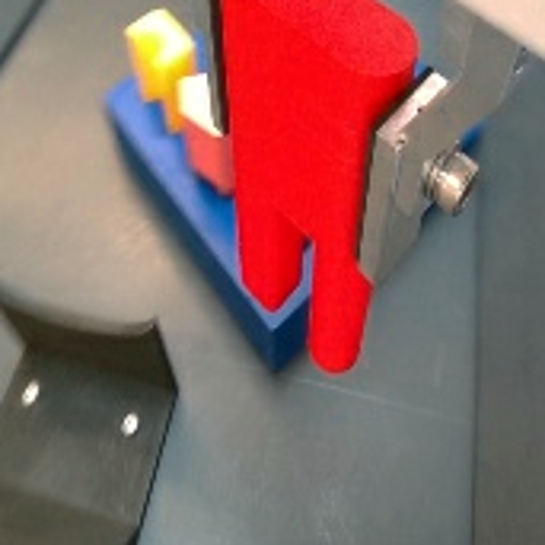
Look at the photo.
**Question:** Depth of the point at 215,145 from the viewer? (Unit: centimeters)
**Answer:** 33.4cm

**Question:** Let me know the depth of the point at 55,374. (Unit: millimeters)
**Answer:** 361mm

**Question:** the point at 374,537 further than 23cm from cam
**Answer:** yes

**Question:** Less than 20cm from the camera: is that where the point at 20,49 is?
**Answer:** no

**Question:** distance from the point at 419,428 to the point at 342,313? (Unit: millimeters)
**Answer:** 211mm

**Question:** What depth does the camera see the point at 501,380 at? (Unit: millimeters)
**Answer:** 330mm

